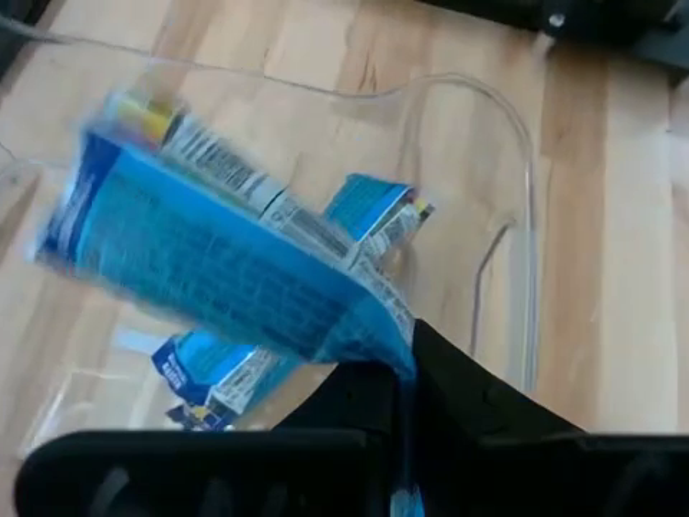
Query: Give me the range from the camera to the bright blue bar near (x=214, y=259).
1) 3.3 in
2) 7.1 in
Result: 1) 3.3 in
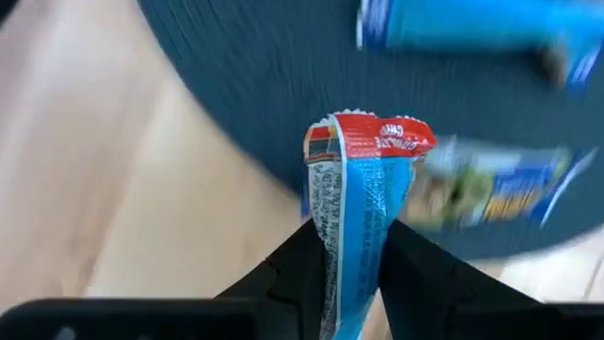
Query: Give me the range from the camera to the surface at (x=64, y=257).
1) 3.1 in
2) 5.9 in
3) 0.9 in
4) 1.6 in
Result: 2) 5.9 in
